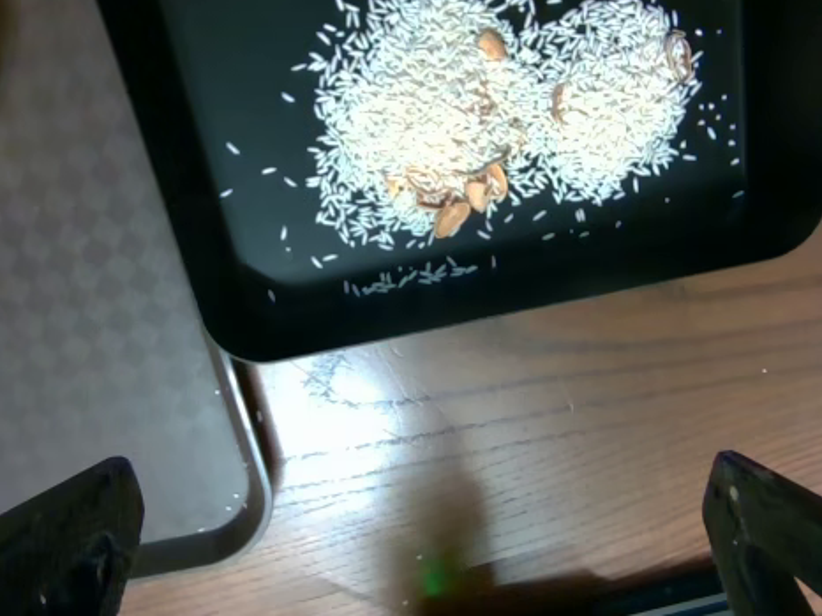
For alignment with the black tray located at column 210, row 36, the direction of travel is left.
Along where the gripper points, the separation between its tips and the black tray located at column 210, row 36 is 19.8 centimetres.
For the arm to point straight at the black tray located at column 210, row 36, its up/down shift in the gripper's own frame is 7.1 centimetres up.
